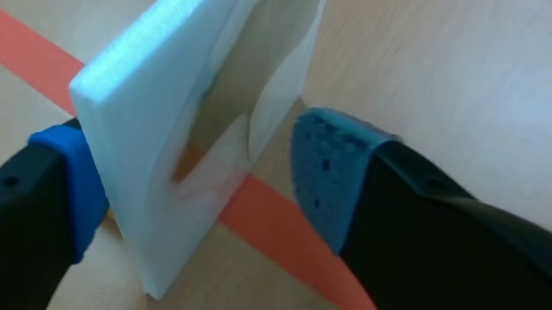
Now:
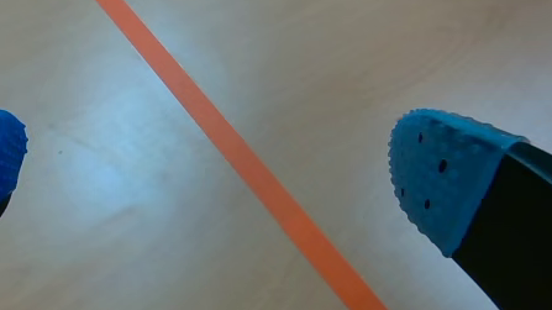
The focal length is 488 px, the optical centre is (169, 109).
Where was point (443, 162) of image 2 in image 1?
on the gripper
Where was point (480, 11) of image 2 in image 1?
out of view
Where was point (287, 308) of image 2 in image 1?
out of view
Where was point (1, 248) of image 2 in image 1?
out of view
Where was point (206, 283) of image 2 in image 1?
out of view
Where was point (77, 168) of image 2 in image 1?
out of view
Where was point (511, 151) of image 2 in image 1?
on the gripper
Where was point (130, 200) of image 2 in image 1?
out of view
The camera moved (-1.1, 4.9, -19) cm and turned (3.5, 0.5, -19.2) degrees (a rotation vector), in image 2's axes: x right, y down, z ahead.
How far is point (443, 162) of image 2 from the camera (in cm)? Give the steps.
Match in image 1: it moves with the camera, so can't triangulate
Estimated depth ~ 9.3 cm
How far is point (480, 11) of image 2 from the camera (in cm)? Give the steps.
Match in image 1: out of view, so can't triangulate
Estimated depth ~ 42.5 cm
